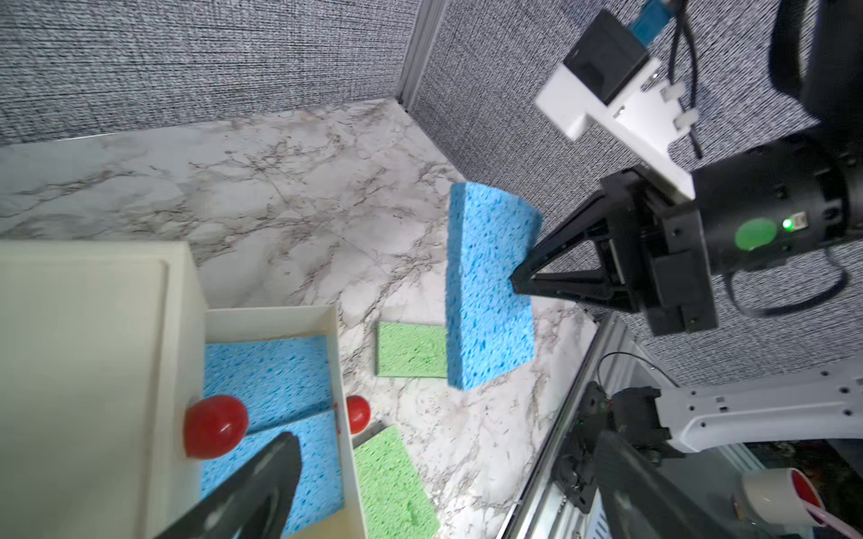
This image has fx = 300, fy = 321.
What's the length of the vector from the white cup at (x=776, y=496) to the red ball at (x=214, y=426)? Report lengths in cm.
~87.2 centimetres
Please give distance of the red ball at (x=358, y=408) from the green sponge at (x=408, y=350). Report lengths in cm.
~15.6 centimetres
